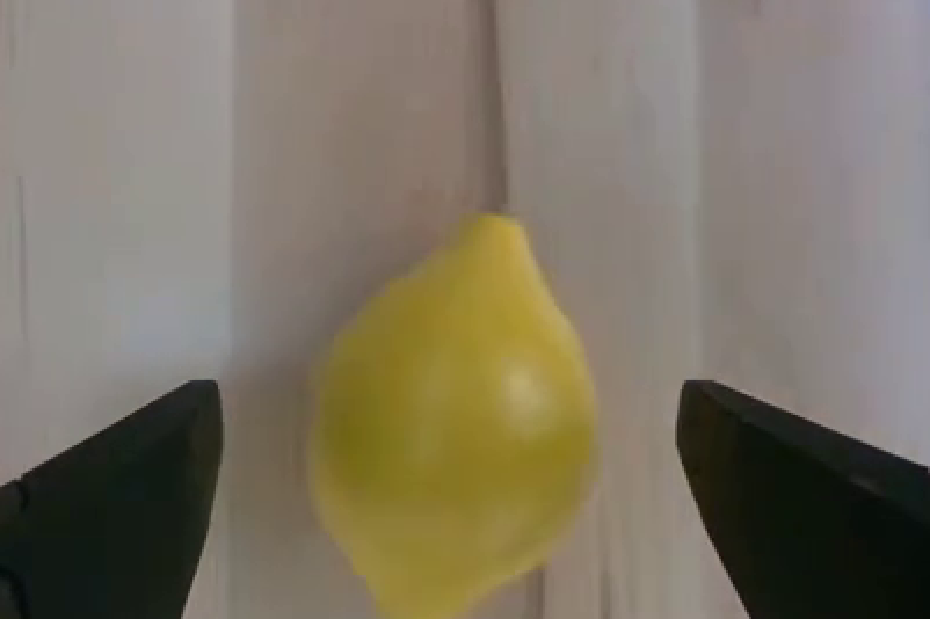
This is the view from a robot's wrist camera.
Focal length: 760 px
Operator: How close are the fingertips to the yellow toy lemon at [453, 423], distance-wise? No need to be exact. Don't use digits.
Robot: one centimetre
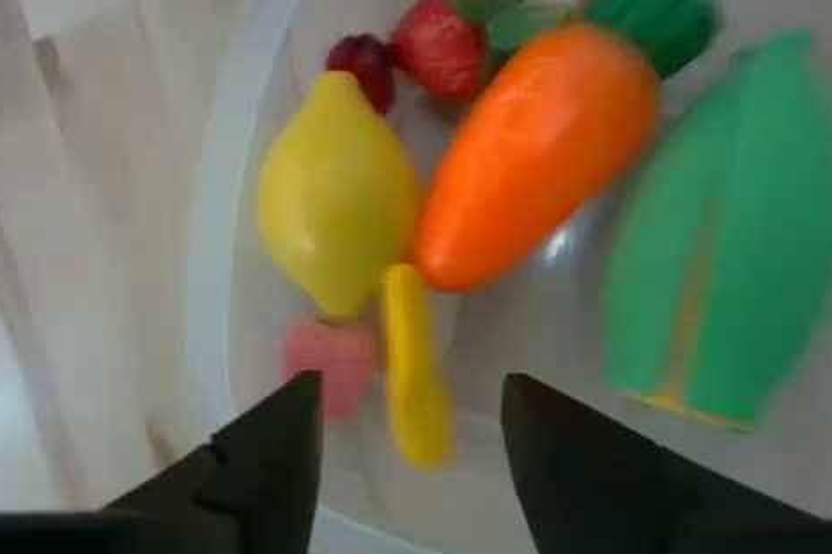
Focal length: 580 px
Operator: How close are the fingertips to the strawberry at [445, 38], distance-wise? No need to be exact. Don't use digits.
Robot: thirteen centimetres
